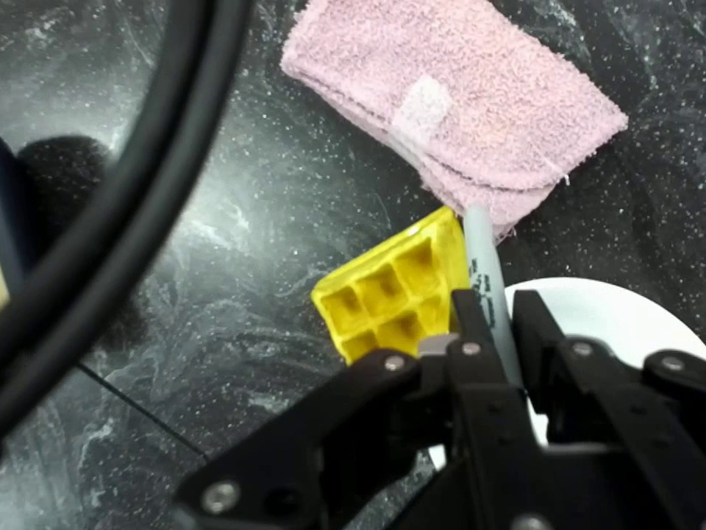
distance camera to the spot at (560, 82) (inches)	8
camera-nearest of the spot at (229, 416) and the folded pink towel @ (448, 103)	folded pink towel @ (448, 103)
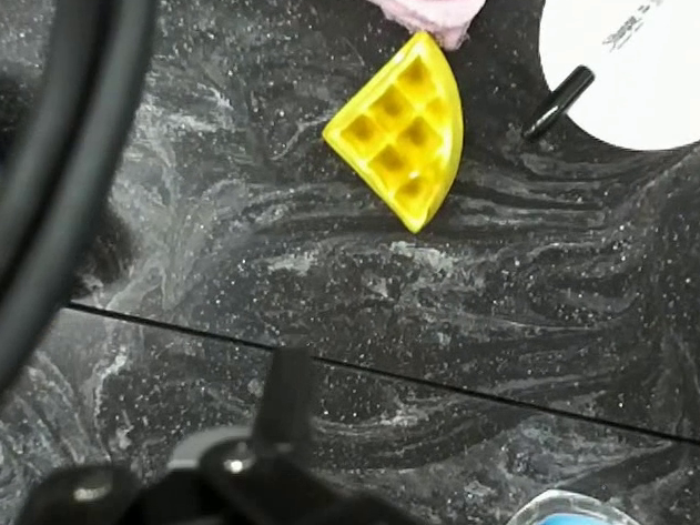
distance camera to the dark table @ (549, 252) (inches)	19
camera-nearest of the spot at (344, 293) and the sharpie @ (561, 102)	sharpie @ (561, 102)
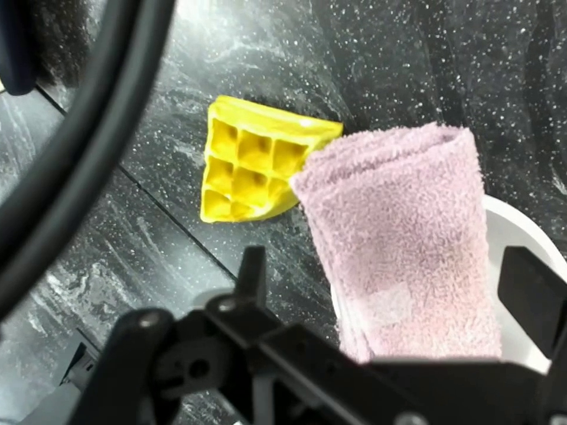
distance camera to the soft pink terry towel @ (403, 235) (inches)	6
camera-nearest of the gridded yellow waffle wedge @ (249, 164) and the spot at (532, 401)	spot at (532, 401)
